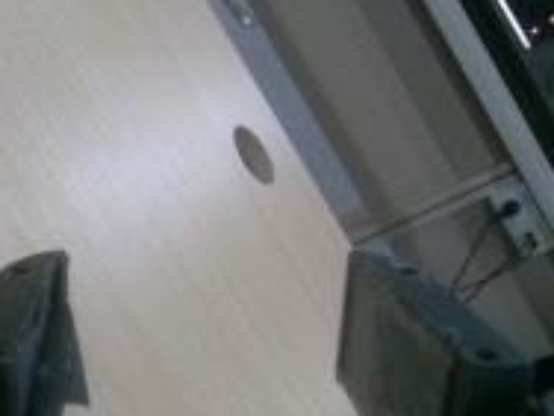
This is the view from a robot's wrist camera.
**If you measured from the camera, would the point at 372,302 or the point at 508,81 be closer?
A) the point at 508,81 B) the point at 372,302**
B

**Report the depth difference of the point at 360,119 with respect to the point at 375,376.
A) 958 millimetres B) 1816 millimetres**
B

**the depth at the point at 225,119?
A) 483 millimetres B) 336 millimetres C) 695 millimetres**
A

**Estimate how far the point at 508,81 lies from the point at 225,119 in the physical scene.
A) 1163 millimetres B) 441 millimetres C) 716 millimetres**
A

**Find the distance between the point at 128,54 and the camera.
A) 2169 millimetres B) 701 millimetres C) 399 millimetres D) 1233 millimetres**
C

